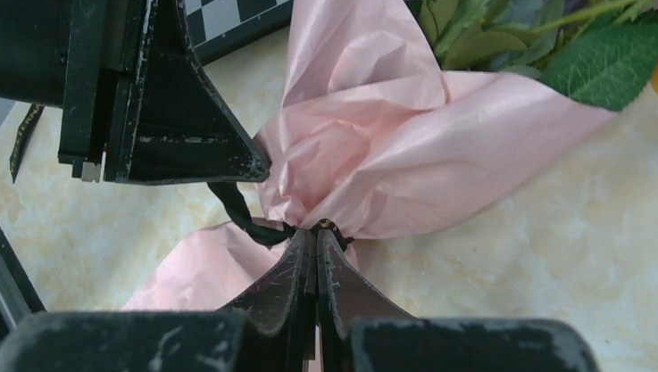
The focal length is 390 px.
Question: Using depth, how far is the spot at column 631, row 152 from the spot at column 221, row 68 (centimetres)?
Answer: 31.1 centimetres

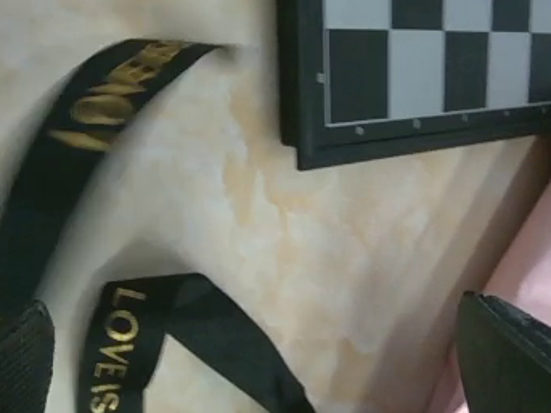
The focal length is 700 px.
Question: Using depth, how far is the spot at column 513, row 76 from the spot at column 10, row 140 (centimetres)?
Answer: 24.2 centimetres

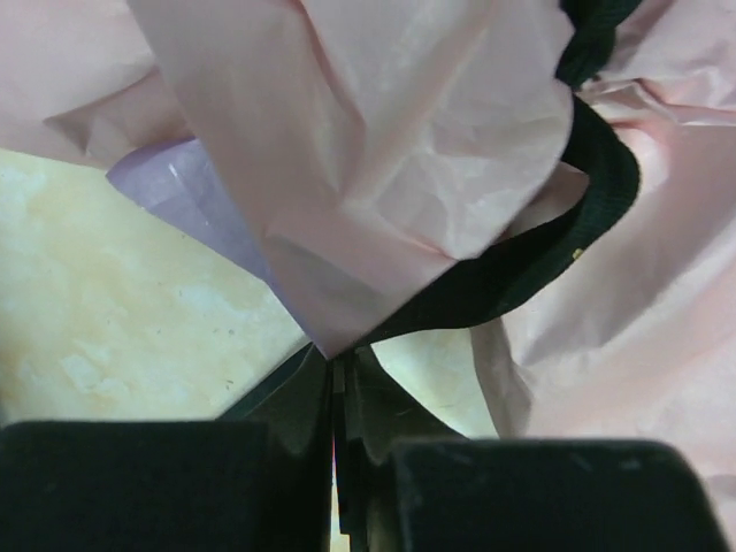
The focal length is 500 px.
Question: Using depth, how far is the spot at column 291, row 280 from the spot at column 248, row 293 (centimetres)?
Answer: 8.5 centimetres

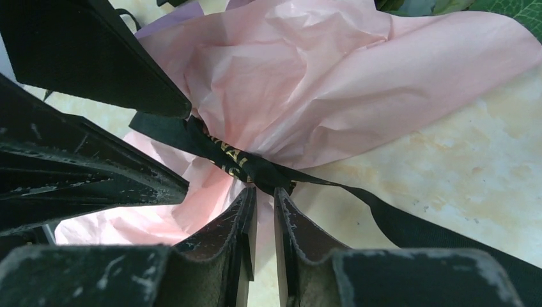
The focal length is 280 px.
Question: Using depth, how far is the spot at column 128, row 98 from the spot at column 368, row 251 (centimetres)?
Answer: 13.7 centimetres

